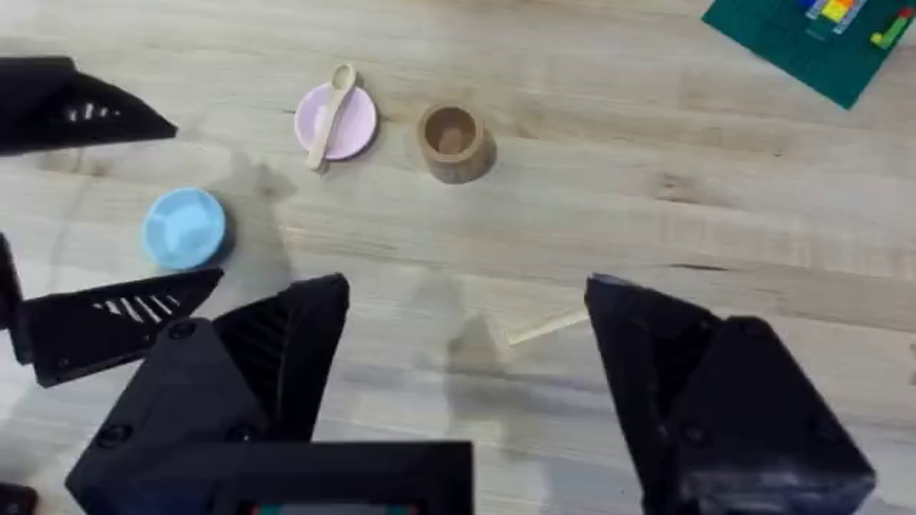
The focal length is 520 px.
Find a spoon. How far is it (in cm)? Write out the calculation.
Location: (345, 73)
Endpoints: (315, 171), (348, 64)
Apparent size = sqrt((348 - 315)^2 + (171 - 64)^2) = 112 px
Physical size ≈ 11.2 cm
Distance = focal length * physical size / apparent size = 520 * 11.2 / 112 = 52.0 cm
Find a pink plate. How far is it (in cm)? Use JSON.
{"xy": [351, 136], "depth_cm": 50.2}
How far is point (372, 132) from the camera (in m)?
0.50
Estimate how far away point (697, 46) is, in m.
0.51
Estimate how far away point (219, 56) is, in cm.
53.2
